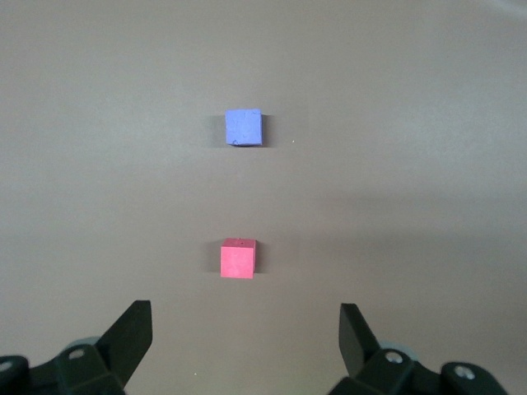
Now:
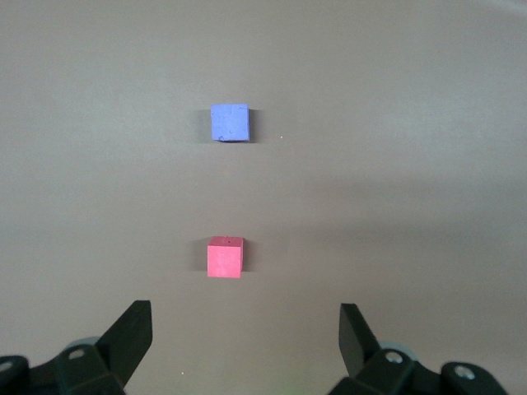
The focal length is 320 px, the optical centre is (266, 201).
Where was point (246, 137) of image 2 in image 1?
[259, 142]
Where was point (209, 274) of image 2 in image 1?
[222, 275]
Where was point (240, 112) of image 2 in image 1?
[254, 117]
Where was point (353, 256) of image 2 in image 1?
[364, 258]
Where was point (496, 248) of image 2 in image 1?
[509, 252]
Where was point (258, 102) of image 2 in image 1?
[270, 107]
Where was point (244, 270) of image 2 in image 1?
[256, 271]
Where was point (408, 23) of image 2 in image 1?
[416, 30]
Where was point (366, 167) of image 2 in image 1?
[377, 170]
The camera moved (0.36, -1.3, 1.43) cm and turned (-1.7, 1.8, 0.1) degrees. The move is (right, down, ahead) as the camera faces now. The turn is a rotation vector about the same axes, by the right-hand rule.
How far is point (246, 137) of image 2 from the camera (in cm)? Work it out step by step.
Match in image 1: (259, 142)
Lens distortion: small
With the camera's turn undone = (259, 142) rotated by (1.7, -1.8, -0.1) degrees = (249, 132)
Disparity in y = 132 − 137 = -5 px, too small to triangulate
Estimated depth ≈ 53.9 cm
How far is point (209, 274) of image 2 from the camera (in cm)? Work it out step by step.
Match in image 1: (222, 275)
Lens distortion: small
With the camera's turn undone = (222, 275) rotated by (1.7, -1.8, -0.1) degrees = (212, 265)
Disparity in y = 265 − 274 = -9 px, too small to triangulate
Estimated depth ≈ 57.8 cm
